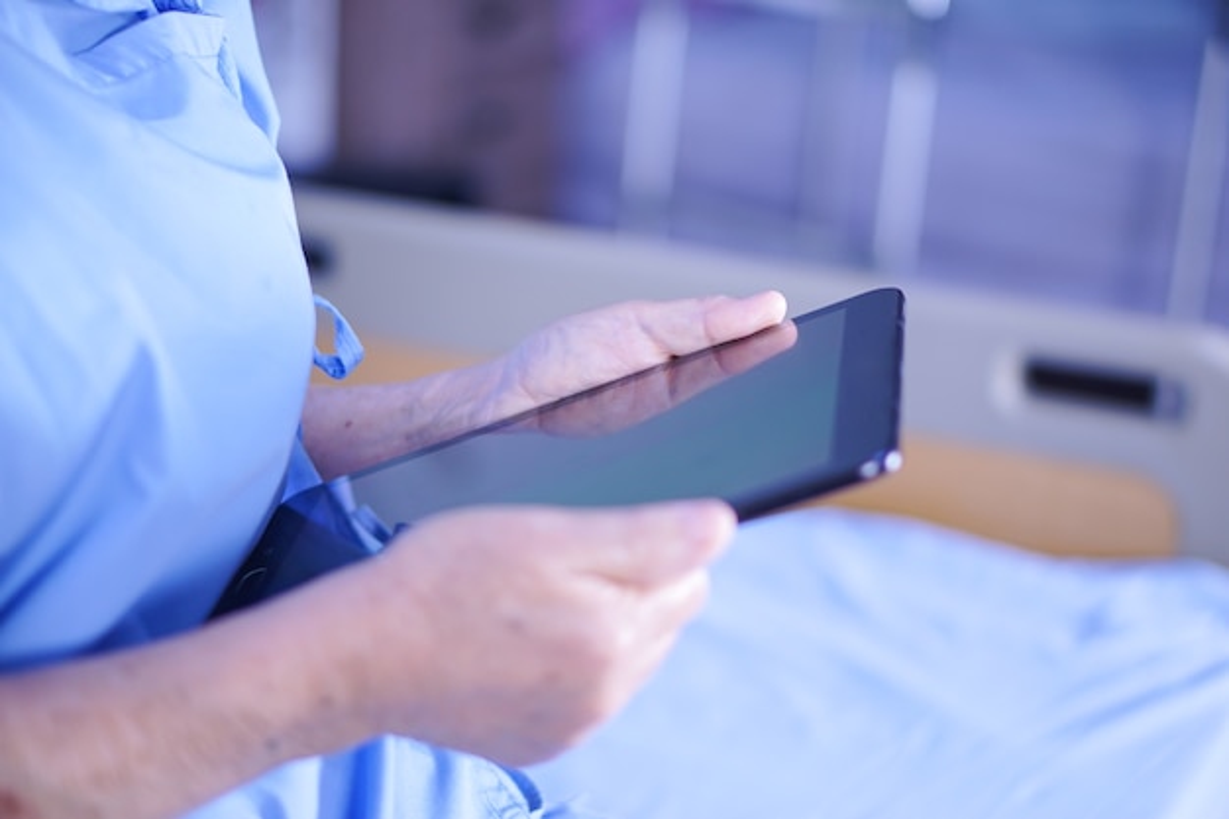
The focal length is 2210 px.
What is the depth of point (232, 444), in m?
0.67
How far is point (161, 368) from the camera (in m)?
0.64
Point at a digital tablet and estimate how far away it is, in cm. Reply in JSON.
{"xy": [639, 442], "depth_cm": 69.3}
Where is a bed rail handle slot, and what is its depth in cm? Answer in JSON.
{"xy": [1104, 387], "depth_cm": 118.3}
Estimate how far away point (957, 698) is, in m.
0.91
